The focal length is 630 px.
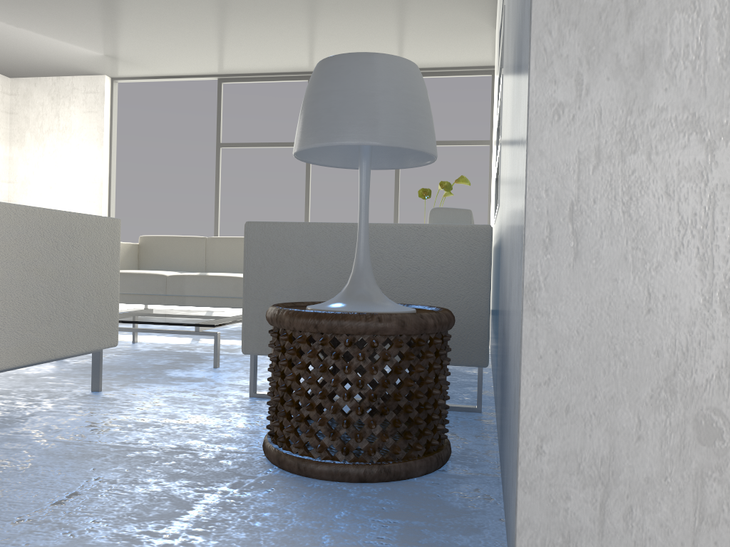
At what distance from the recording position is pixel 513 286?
1.07 metres

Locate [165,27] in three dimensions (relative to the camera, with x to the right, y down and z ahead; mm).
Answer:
(-1747, -2152, 5524)

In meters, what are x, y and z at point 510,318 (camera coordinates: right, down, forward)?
(0.27, 0.08, 1.17)

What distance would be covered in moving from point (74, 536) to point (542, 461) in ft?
2.47

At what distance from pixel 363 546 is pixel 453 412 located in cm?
101

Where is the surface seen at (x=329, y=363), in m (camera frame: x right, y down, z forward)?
(-0.07, 0.19, 1.33)

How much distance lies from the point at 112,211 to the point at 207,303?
3.53 metres

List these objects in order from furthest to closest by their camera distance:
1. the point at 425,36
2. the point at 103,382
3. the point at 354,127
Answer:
1. the point at 425,36
2. the point at 103,382
3. the point at 354,127

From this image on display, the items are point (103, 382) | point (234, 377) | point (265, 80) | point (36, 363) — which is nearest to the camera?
point (36, 363)

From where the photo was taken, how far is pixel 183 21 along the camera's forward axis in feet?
17.6

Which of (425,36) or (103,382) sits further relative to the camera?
(425,36)

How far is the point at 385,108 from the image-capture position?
4.49ft

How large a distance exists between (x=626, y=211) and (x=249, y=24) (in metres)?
5.20

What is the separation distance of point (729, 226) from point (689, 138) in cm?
12

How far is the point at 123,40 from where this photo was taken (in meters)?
5.87

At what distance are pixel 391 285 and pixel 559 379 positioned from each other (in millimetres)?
1170

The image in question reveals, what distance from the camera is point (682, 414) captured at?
81 cm

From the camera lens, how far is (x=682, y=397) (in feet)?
2.64

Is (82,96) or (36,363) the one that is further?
(82,96)

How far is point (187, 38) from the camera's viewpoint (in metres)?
5.79

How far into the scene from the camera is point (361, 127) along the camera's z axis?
1357 millimetres

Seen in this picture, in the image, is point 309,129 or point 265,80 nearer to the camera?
point 309,129

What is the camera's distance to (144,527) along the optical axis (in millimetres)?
1068
